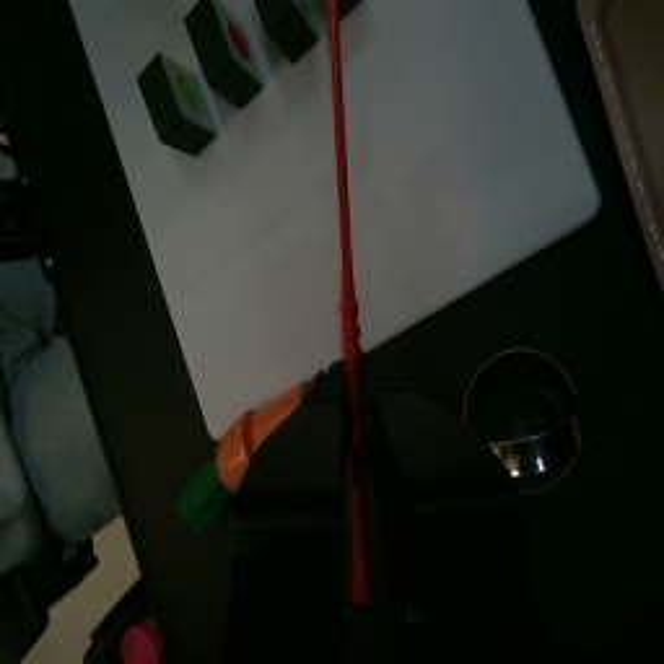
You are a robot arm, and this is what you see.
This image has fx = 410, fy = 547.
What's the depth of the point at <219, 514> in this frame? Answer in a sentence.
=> It's 0.278 metres away.
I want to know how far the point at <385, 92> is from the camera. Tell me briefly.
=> 0.237 metres, roughly.
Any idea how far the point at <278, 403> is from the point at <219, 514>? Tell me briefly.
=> About 0.077 metres, straight-line.
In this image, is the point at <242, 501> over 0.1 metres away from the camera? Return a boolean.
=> False
